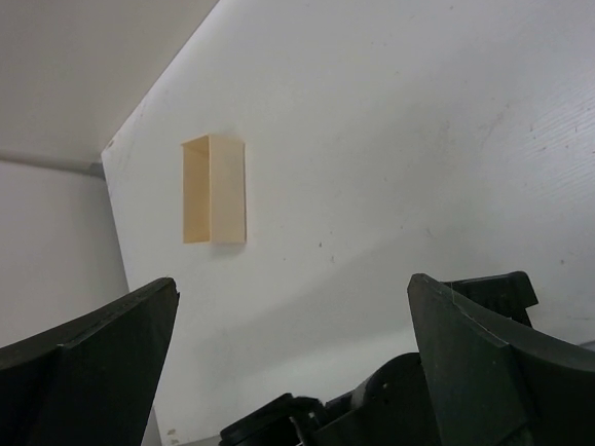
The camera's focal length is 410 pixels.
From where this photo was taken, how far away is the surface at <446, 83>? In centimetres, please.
45

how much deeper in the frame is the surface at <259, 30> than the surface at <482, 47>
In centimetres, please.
23

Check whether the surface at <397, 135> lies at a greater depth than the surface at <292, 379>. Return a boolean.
False

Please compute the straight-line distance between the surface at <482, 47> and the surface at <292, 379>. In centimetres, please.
48

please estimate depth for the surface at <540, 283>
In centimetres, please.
38

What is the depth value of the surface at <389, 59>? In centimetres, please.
50

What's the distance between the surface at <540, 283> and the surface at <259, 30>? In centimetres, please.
54

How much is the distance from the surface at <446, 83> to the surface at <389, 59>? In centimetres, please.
9

